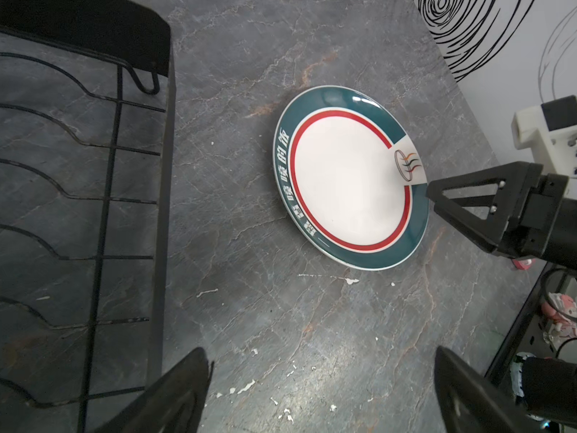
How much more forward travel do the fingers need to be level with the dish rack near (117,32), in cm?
13.6

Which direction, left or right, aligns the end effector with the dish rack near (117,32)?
left

